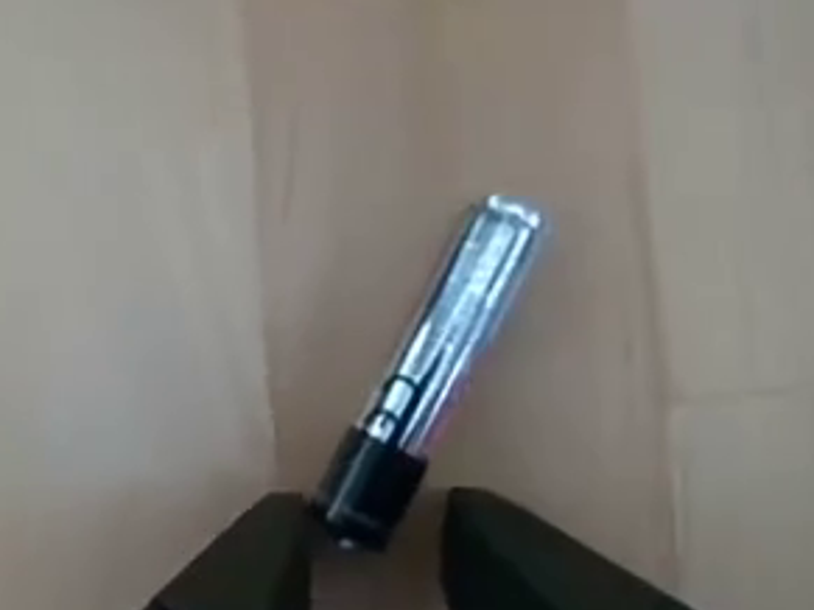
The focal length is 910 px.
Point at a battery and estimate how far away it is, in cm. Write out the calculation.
Position in the image: (373, 474)
Opposite edges: (339, 542), (521, 198)
Span in the image = sqrt((521 - 339)^2 + (542 - 198)^2) = 389 px
True span ≈ 4.2 cm
Depth = focal length * true span / span in the image = 910 * 4.2 / 389 = 9.8 cm
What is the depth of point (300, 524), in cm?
9.3
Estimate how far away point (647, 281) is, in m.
0.10
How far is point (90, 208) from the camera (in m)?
0.10
